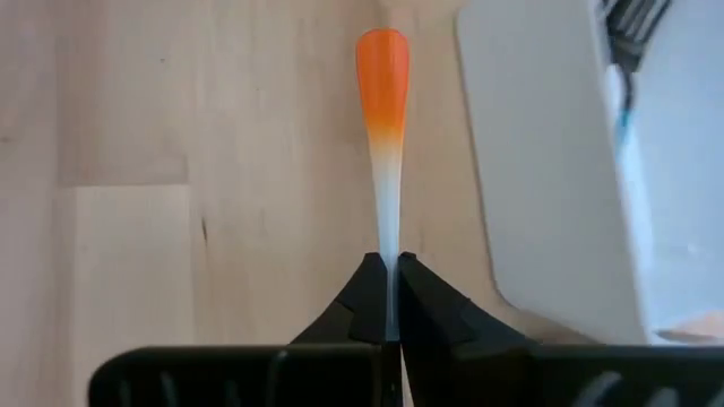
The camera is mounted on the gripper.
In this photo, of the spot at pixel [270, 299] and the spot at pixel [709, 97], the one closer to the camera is the spot at pixel [270, 299].
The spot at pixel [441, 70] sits twenty centimetres from the camera.
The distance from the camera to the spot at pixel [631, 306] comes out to twelve centimetres.
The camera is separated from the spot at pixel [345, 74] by eighteen centimetres.
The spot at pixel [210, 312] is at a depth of fifteen centimetres.
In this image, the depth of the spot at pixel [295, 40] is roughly seventeen centimetres.
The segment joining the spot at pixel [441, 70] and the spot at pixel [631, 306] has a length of fourteen centimetres.
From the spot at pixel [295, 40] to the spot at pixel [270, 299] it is twelve centimetres.
